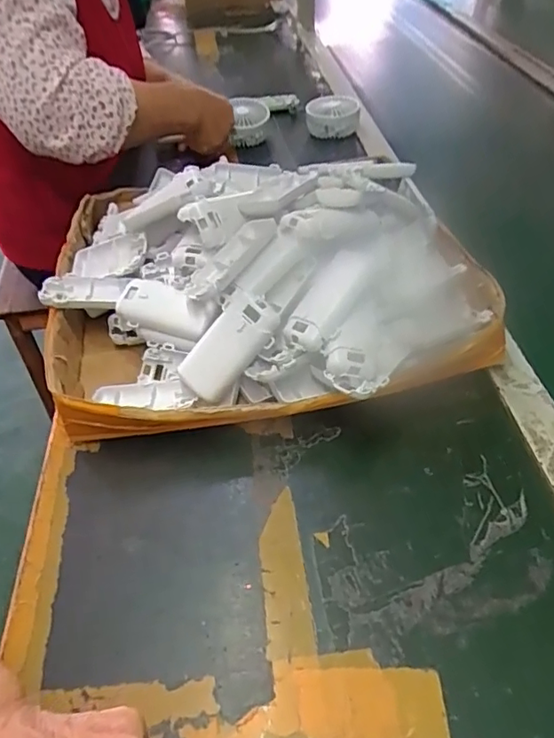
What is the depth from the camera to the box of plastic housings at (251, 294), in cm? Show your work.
Opposite edges: (45, 348), (502, 291)
Physical size across the line of sight: about 45.7 cm
Apparent size = sqrt((502 - 45)^2 + (348 - 291)^2) = 461 px
Focal length: about 550 px
Distance from the camera = focal length * physical size / apparent size = 550 * 45.7 / 461 = 54.5 cm
